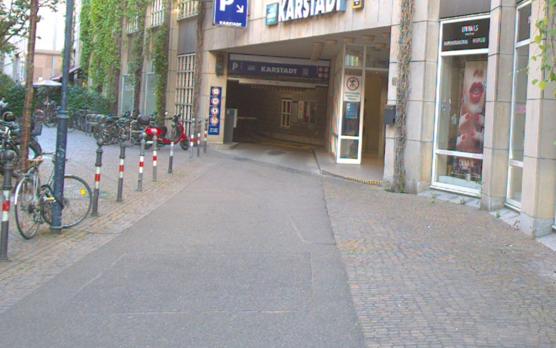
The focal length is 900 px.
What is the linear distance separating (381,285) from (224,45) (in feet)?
74.2

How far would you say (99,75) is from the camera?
169ft

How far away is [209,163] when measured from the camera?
2503 centimetres

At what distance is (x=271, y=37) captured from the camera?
2573cm

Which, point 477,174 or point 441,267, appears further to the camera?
point 477,174

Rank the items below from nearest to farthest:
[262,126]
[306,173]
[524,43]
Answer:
1. [524,43]
2. [306,173]
3. [262,126]

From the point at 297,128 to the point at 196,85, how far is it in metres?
6.39

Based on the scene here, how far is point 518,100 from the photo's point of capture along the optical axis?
14.2 metres

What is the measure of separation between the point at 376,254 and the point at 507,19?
20.3 ft

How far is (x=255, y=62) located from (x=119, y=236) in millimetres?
20641

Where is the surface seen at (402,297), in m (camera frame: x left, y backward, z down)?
(-1.06, -7.69, 1.00)

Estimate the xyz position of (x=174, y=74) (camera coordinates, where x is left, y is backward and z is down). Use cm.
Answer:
(416, -3688, -384)

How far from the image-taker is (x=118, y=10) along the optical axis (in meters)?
46.7

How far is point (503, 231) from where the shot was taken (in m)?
12.1

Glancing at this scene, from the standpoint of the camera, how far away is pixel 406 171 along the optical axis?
705 inches

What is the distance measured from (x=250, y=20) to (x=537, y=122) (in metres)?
16.7

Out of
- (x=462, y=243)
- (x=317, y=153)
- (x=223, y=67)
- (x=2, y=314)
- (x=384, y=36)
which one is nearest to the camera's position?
(x=2, y=314)

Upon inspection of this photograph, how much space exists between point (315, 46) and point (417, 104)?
7443 millimetres

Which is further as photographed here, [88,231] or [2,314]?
[88,231]

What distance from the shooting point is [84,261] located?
31.9 ft

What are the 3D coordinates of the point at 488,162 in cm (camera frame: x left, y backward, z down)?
(-355, -1500, -17)

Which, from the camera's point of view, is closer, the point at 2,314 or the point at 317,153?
the point at 2,314

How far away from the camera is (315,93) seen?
35.6m
